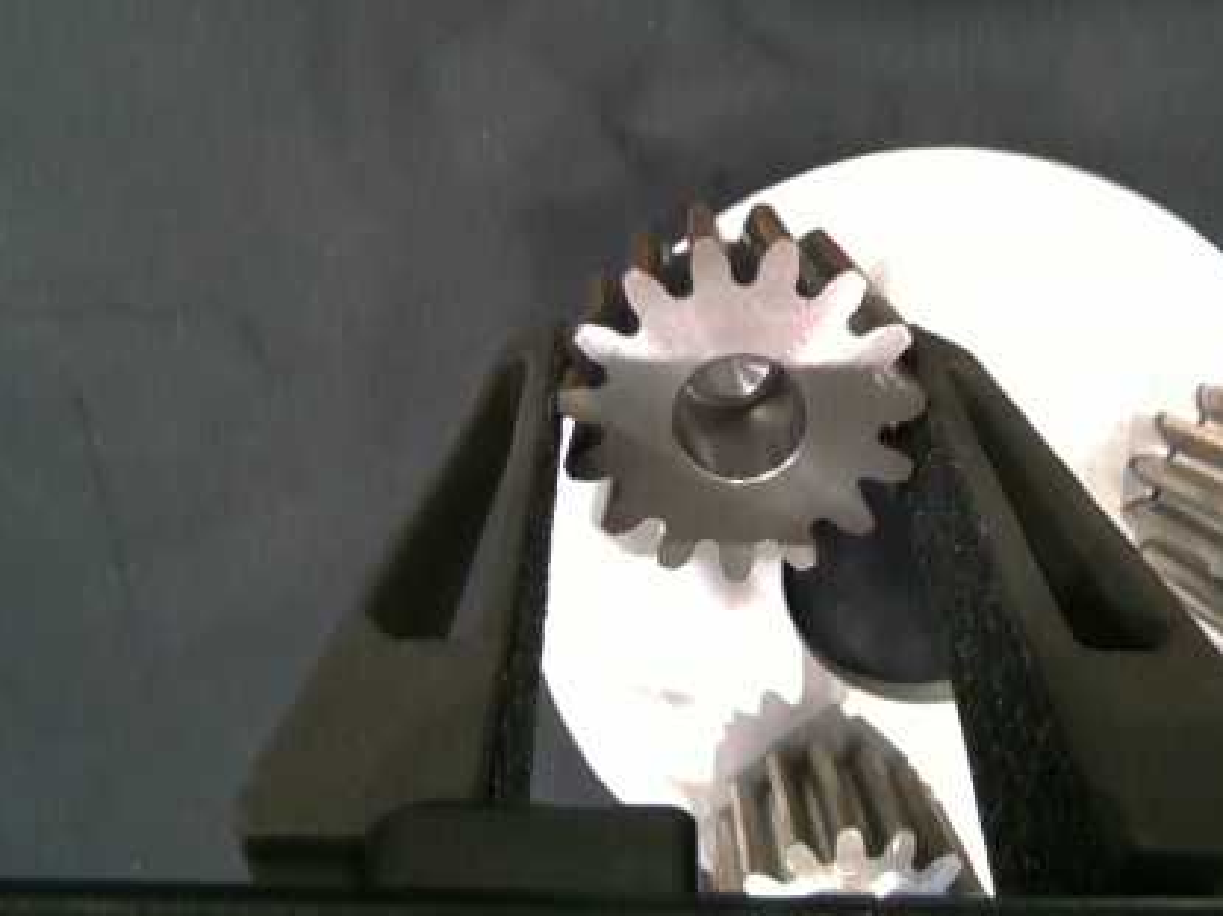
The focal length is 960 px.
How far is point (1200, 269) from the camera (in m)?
0.16
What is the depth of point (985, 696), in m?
0.09
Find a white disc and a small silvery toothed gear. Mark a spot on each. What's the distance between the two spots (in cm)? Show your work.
White disc: at (1024, 257), depth ~ 15.7 cm
Small silvery toothed gear: at (755, 443), depth ~ 12.0 cm
Gap across the image ~ 5.6 cm
Depth gap = 15.7 - 12.0 = 3.7 cm
Straight-line distance = sqrt(gap across the image**2 + depth gap**2) = sqrt(5.6**2 + 3.7**2) = 6.7 cm
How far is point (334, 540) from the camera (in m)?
0.17
